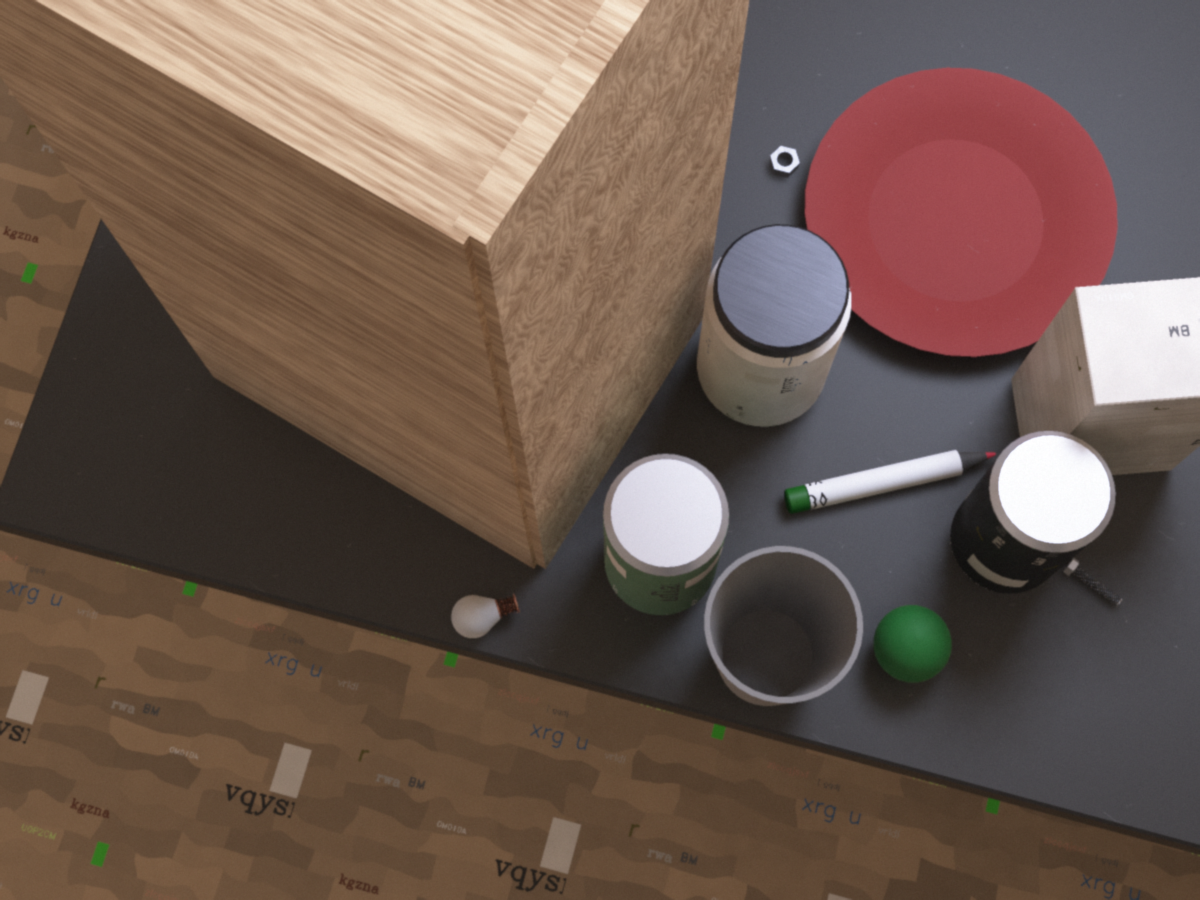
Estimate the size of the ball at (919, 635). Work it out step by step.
Physical size ~ 4.3 cm
Edge pixels: (885, 670), (939, 616)
Size in pixels = sqrt((939 - 885)**2 + (670 - 616)**2) = 76 px
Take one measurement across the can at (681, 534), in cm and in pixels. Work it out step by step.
Physical size ~ 6.3 cm
Edge pixels: (604, 534), (725, 534)
Size in pixels = 725 - 604 = 121 px
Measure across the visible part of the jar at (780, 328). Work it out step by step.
Physical size ~ 7.6 cm
Edge pixels: (705, 300), (836, 349)
Size in pixels = sqrt((836 - 705)**2 + (349 - 300)**2) = 140 px
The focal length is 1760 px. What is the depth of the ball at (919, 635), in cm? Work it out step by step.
Distance = focal length * physical size / size in pixels = 1760 * 4.3 / 76 = 99.6 cm
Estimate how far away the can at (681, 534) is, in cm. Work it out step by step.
Distance = focal length * physical size / size in pixels = 1760 * 6.3 / 121 = 91.6 cm
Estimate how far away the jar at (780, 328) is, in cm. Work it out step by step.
Distance = focal length * physical size / size in pixels = 1760 * 7.6 / 140 = 95.5 cm
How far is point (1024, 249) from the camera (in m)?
1.087
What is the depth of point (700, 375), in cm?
105.4
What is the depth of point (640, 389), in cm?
100.3
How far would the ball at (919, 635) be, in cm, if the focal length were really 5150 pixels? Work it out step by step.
Distance = focal length * physical size / size in pixels = 5150 * 4.3 / 76 = 291.4 cm
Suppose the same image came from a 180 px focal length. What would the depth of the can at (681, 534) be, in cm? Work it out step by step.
Distance = focal length * physical size / size in pixels = 180 * 6.3 / 121 = 9.4 cm
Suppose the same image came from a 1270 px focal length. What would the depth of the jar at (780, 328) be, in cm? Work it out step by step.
Distance = focal length * physical size / size in pixels = 1270 * 7.6 / 140 = 68.9 cm
